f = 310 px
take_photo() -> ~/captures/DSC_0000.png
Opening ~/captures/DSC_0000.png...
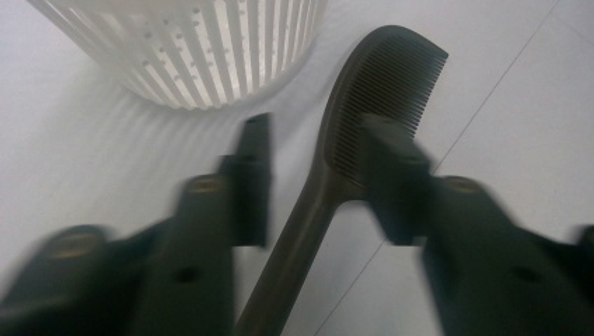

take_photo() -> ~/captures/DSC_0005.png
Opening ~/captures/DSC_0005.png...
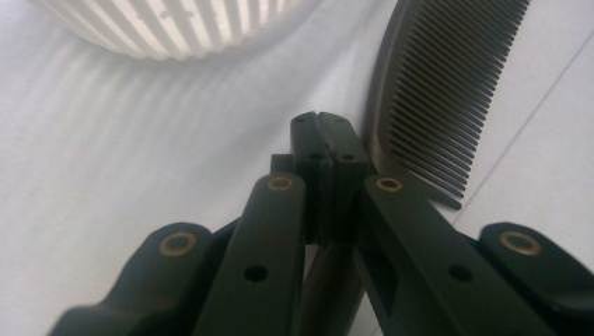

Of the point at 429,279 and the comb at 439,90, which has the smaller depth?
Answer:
point at 429,279
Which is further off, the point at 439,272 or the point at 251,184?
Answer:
point at 251,184
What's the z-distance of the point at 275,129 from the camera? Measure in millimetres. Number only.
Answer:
110
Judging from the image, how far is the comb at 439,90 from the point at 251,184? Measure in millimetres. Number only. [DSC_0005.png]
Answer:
78
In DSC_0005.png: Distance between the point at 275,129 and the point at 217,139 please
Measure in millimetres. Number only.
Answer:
21
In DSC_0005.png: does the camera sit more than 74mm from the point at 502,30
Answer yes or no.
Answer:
Yes
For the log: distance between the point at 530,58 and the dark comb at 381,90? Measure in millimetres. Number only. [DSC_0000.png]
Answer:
108
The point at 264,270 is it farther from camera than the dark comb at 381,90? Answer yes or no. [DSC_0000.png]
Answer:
No
